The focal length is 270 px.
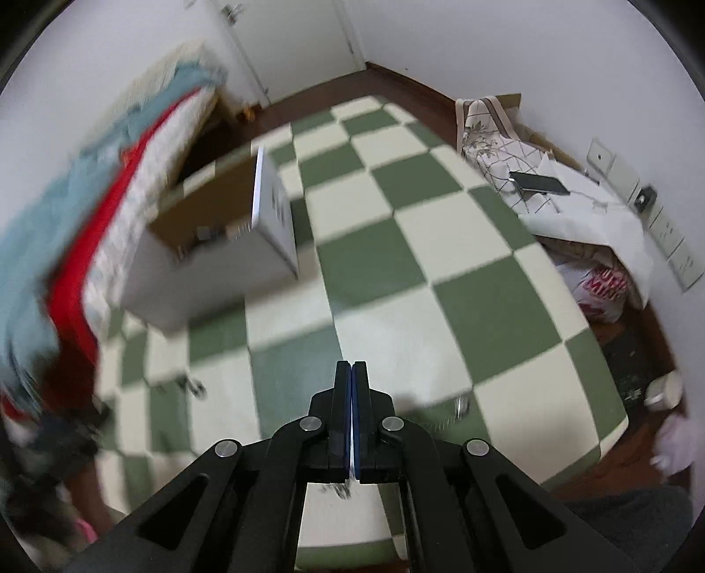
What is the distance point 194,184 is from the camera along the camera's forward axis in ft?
1.305

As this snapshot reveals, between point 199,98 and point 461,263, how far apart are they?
5.543ft

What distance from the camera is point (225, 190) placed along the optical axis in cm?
25.4

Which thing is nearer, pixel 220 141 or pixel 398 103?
pixel 398 103

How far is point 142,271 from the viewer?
23.3 cm

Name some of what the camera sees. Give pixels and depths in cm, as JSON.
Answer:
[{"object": "box", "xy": [212, 265], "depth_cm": 18.9}, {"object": "phone", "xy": [542, 185], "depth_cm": 47.7}]

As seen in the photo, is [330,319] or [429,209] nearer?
[330,319]

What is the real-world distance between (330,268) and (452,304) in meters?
0.101

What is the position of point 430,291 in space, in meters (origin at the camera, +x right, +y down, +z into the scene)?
(0.057, -0.006, 0.190)

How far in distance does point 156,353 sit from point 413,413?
0.876 ft

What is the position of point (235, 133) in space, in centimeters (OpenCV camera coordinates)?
(-86.4, -124.3, 162.3)

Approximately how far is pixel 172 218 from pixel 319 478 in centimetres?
31.5

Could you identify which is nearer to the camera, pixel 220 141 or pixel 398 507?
pixel 398 507

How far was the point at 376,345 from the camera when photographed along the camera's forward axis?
0.182 meters

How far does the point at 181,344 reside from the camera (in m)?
0.233

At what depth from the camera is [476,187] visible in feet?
0.733

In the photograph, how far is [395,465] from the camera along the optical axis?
6.1 cm

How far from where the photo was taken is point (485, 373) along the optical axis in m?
0.153
